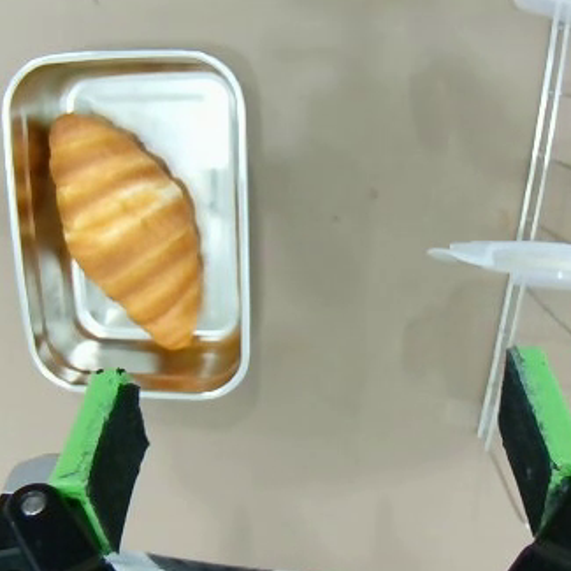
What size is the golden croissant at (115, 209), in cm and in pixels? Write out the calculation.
Real span ≈ 12.4 cm
Opposite edges: (50, 140), (199, 299)
Span in pixels = √((199 − 50)² + (299 − 140)²) = 218 px
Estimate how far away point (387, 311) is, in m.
0.38
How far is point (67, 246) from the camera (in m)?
0.34
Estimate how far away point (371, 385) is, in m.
0.39
